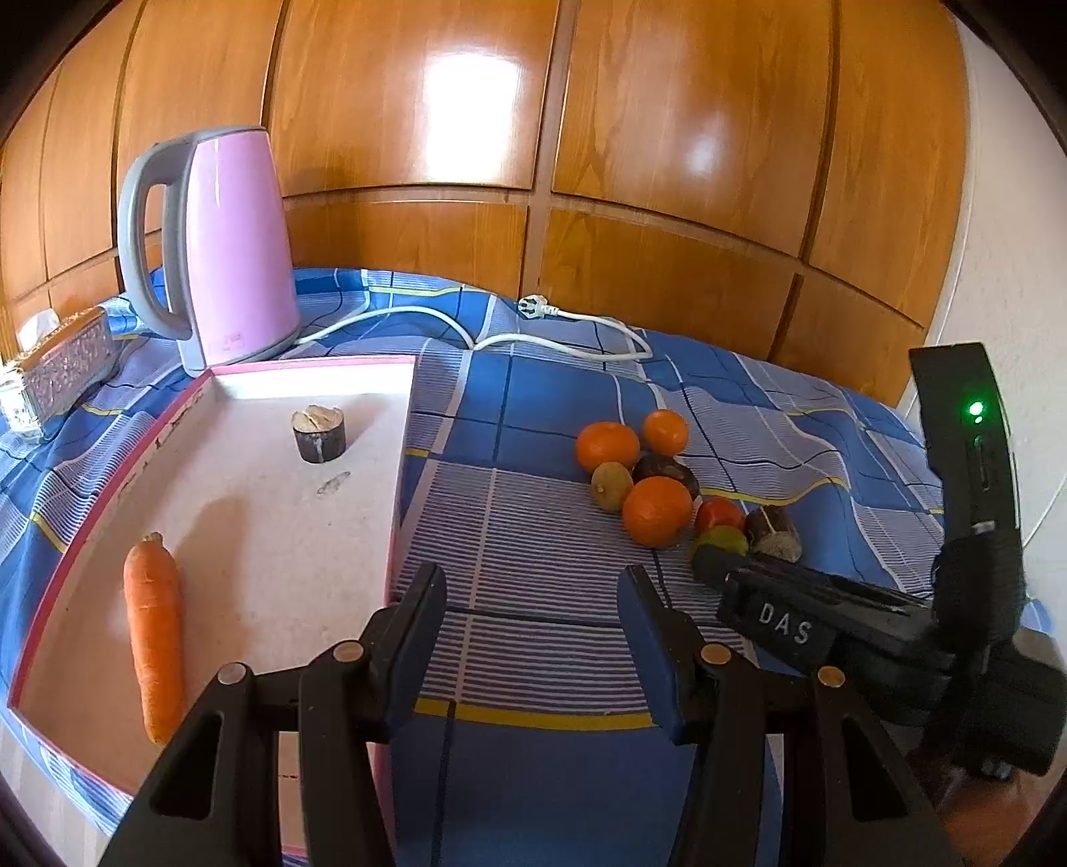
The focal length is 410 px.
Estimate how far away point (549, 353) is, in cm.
37.1
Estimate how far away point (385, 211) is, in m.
0.430
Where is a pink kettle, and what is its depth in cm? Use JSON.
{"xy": [227, 263], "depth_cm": 25.9}
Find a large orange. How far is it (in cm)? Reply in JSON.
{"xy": [601, 441], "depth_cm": 25.3}
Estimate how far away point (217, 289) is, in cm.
26.3
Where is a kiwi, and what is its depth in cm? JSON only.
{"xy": [653, 465], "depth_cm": 25.2}
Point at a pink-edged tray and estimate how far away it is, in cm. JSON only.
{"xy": [279, 546], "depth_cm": 17.7}
